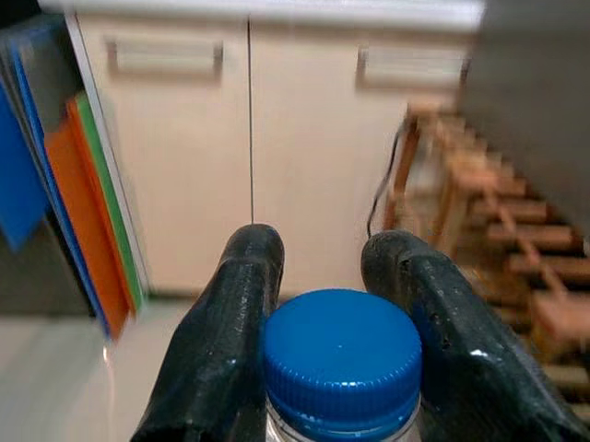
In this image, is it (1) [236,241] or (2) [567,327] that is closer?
(1) [236,241]

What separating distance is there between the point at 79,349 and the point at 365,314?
1054 mm

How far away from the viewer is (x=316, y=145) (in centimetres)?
71.7

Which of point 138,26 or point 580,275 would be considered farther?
point 138,26

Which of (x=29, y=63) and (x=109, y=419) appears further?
(x=109, y=419)

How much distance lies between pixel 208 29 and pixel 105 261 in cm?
54.5

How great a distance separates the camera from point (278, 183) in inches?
30.41

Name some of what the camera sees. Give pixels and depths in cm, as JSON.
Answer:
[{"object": "blue cap", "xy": [342, 354], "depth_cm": 6.2}]

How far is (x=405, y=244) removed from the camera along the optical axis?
8.8 centimetres

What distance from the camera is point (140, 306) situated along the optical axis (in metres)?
0.999

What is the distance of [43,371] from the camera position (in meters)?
0.875

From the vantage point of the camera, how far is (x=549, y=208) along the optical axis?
1.345ft

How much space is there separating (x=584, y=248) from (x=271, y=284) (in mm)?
400

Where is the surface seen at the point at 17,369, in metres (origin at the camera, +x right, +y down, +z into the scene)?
(-0.652, 0.359, 0.878)

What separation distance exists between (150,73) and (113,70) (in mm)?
64

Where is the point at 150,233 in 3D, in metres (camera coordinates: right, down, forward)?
(-0.334, 0.038, 0.867)

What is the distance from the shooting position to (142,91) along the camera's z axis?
2.192 ft

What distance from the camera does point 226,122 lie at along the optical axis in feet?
2.289
